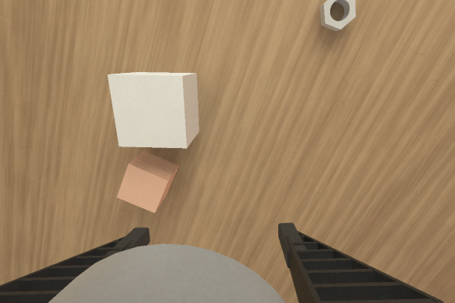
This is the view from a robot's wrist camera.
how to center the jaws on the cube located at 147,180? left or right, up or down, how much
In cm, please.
left: 5.5 and up: 1.7
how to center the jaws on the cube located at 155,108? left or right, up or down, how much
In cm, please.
left: 3.8 and up: 6.7
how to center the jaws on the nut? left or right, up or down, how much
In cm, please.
right: 8.2 and up: 13.1
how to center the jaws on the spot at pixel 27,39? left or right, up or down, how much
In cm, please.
left: 14.0 and up: 11.8
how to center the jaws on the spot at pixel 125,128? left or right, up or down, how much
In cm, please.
left: 5.8 and up: 5.5
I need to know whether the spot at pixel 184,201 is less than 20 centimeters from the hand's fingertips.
yep
